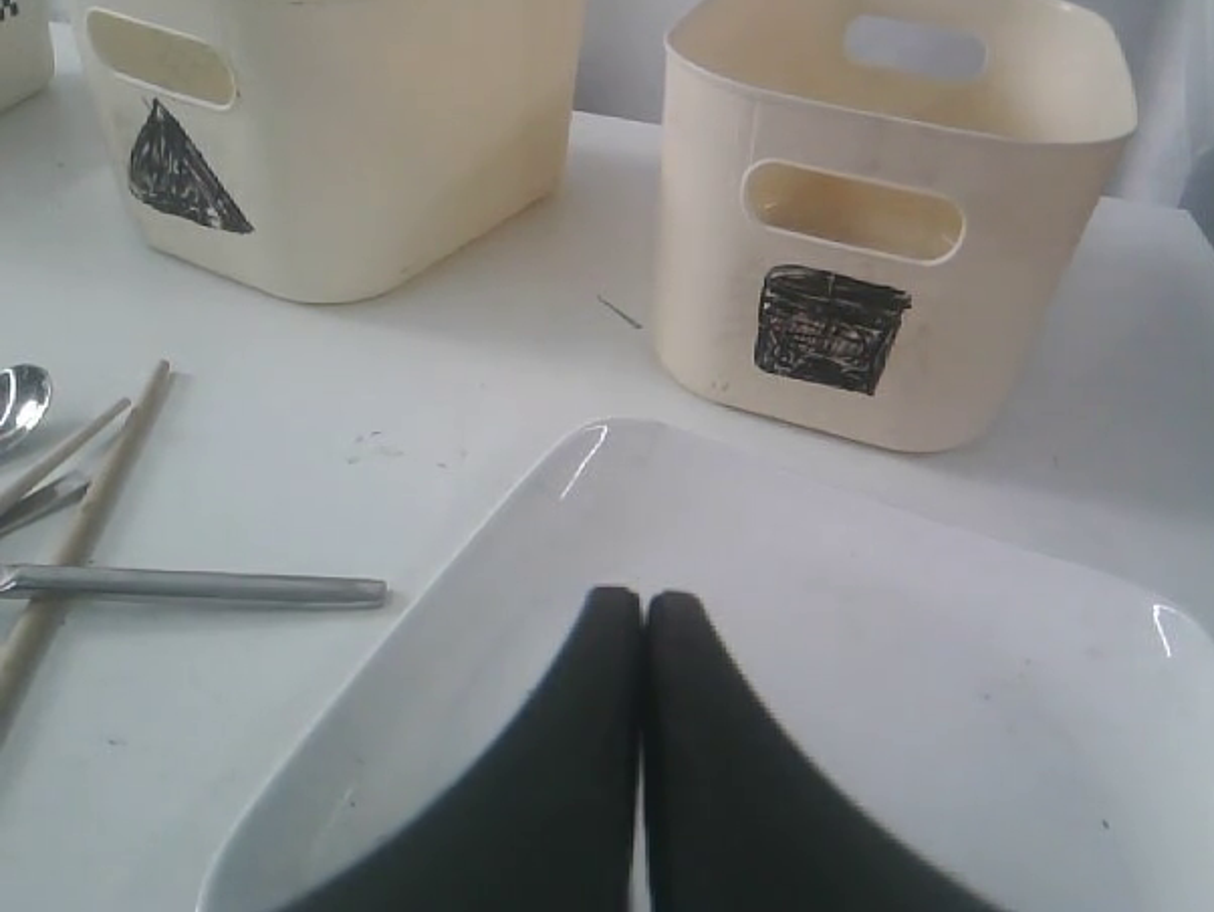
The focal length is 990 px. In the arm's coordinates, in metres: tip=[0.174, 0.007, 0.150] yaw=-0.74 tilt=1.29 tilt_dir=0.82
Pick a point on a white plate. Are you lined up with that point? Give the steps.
White plate: at (1033, 719)
Spot straight below the gripper: below the image
Gap right in the image ≈ 0.135 m
Gap up in the image ≈ 0.114 m
Image right, in the arm's axes = (cos(yaw), sin(yaw)) = (cos(-0.74), sin(-0.74)) = (0.738, -0.674)
Image up, in the arm's axes = (-sin(yaw), cos(yaw)) = (0.674, 0.738)
Move = gap right × image right + gap up × image up = 0.135 × (0.738, -0.674) + 0.114 × (0.674, 0.738) = (0.176, -0.007) m
New position = tip + move = (0.174, 0.007) + (0.176, -0.007) = (0.350, 0.000) m
Distance to move = √(0.176² + (-0.007)²) = 0.176 m
Lined up (within 0.02 m)? 0.176 ≥ 0.02, so no
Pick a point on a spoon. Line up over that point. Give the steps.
Spoon: at (33, 402)
Spot straight below the gripper: below the image
Gap right in the image ≈ -0.221 m
Gap up in the image ≈ 0.225 m
Image right, in the arm's axes = (cos(yaw), sin(yaw)) = (cos(-0.74), sin(-0.74)) = (0.738, -0.674)
Image up, in the arm's axes = (-sin(yaw), cos(yaw)) = (0.674, 0.738)
Move = gap right × image right + gap up × image up = -0.221 × (0.738, -0.674) + 0.225 × (0.674, 0.738) = (-0.011, 0.315) m
New position = tip + move = (0.174, 0.007) + (-0.011, 0.315) = (0.163, 0.322) m
Distance to move = √((-0.011)² + 0.315²) = 0.315 m
Lined up to begin with (within 0.02 m)? 0.315 ≥ 0.02, so no
